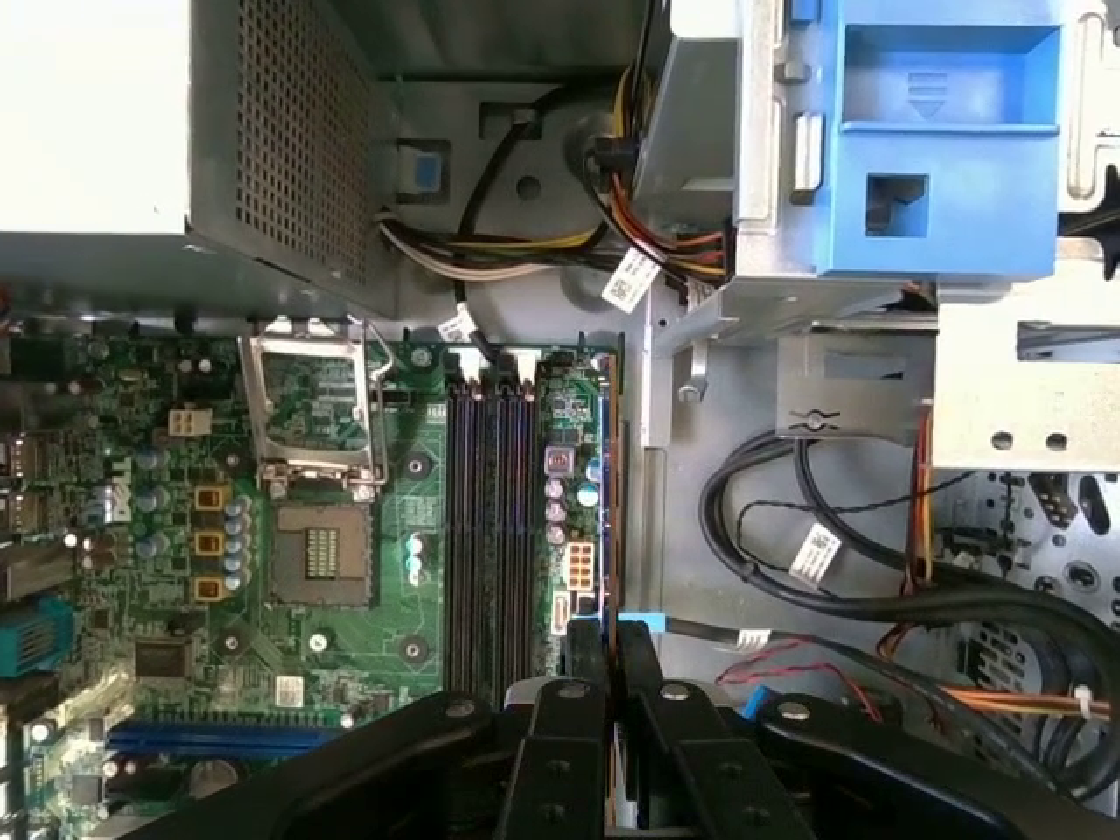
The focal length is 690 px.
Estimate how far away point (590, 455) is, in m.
0.277
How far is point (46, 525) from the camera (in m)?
0.283
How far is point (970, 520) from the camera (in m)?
0.285
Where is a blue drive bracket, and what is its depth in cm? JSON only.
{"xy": [942, 88], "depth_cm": 12.3}
